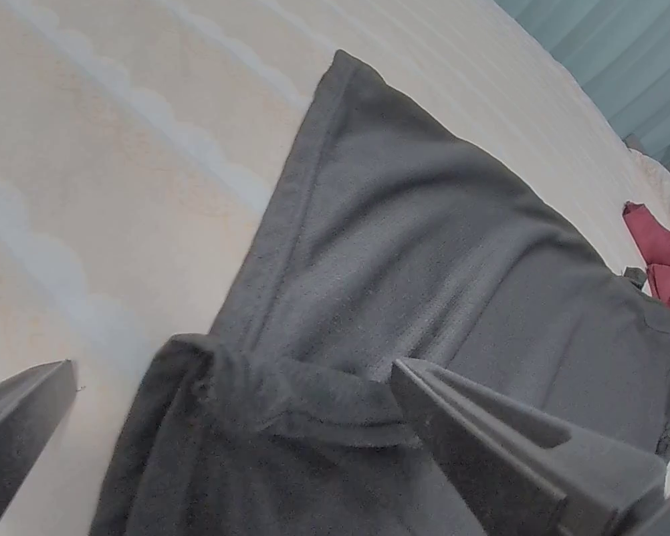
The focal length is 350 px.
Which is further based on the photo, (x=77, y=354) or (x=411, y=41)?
(x=411, y=41)

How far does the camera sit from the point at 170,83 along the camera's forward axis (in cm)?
13.5

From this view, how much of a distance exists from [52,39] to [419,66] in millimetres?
300

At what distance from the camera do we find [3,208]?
79mm

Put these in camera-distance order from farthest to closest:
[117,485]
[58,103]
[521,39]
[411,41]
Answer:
[521,39]
[411,41]
[58,103]
[117,485]

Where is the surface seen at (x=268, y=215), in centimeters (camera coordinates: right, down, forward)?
(-2.7, -2.1, 13.9)

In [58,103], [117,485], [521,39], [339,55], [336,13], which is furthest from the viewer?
[521,39]

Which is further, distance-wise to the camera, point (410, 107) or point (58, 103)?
point (410, 107)

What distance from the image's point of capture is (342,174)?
170 mm

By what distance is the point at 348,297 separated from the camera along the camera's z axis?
0.480 ft

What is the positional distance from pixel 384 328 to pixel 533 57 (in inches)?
36.34

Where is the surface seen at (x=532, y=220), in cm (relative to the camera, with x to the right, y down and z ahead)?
(15.6, -3.1, 26.7)

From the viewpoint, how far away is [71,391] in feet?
0.26

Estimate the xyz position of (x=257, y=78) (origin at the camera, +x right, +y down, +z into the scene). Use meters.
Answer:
(-0.039, -0.103, 0.169)

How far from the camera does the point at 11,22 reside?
9.1 centimetres

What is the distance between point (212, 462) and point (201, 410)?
1.7cm

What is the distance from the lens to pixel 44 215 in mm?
87

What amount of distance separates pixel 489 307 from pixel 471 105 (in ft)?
0.73

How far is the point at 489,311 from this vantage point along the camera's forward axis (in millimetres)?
196

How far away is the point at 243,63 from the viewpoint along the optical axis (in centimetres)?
16.8

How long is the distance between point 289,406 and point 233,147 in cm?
10.8

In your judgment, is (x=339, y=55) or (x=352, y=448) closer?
(x=352, y=448)

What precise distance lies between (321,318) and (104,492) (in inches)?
3.64
